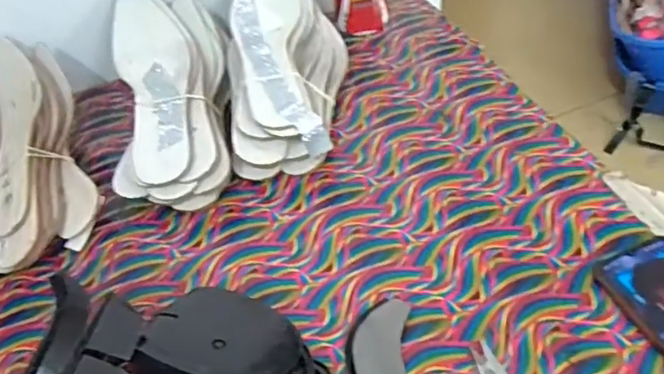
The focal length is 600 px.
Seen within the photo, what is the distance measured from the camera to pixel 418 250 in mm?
538

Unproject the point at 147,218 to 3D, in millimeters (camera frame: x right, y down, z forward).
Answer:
(-185, 32, 613)

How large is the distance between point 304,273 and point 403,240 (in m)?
0.095

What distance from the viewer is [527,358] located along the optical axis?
17.81 inches

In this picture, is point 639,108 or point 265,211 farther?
point 639,108

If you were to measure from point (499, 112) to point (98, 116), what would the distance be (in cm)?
48.7

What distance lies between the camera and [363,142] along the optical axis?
2.139ft

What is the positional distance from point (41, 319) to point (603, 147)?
137.9 centimetres

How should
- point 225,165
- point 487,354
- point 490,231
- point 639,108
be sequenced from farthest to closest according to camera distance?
1. point 639,108
2. point 225,165
3. point 490,231
4. point 487,354

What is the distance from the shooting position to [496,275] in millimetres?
507

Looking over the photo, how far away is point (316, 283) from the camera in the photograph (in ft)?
1.724

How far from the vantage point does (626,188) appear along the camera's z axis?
0.558 m

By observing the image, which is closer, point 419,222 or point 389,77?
point 419,222

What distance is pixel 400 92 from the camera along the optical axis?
2.317 feet

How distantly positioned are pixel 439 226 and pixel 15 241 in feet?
1.282

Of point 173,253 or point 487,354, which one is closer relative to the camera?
point 487,354

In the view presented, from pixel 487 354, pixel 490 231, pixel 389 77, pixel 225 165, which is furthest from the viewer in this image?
pixel 389 77

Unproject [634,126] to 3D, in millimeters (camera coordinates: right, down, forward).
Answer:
(792, -158, 1564)

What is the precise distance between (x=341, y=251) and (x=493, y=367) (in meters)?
0.168

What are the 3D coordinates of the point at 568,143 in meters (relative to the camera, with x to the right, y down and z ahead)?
(0.241, -0.045, 0.611)

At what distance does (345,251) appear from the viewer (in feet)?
1.792

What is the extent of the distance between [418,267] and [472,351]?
0.091 metres

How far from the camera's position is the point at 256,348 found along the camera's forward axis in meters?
0.424
